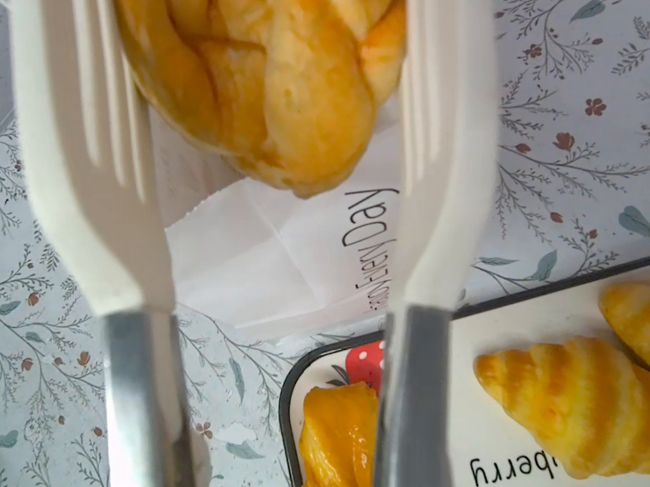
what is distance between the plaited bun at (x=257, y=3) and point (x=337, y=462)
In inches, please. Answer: 11.4 inches.
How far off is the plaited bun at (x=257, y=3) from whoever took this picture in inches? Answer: 3.2 inches.
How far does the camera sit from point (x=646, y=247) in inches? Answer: 14.7 inches.
